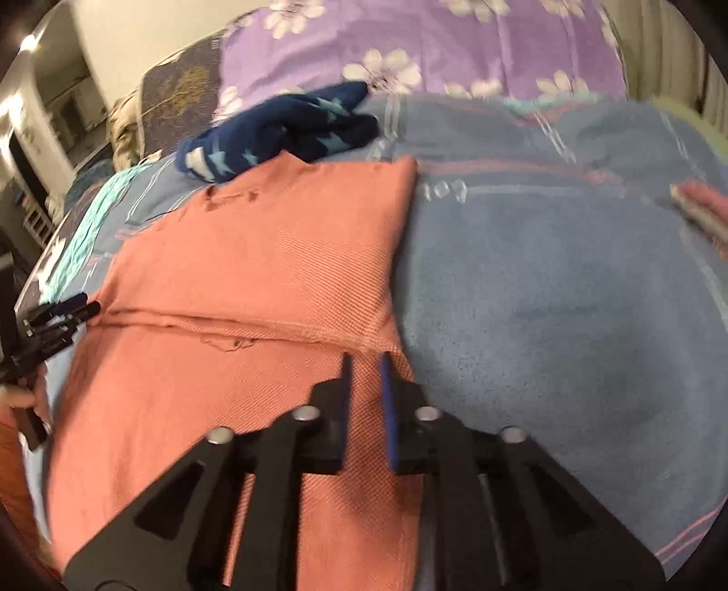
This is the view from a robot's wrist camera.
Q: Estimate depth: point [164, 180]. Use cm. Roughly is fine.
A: 52 cm
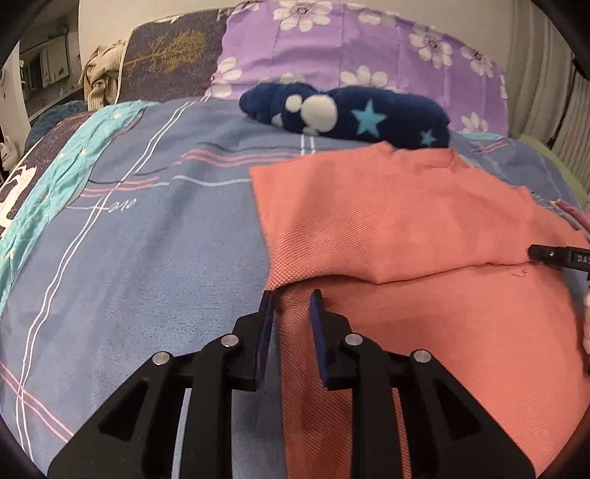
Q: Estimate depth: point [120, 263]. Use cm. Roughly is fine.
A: 16 cm
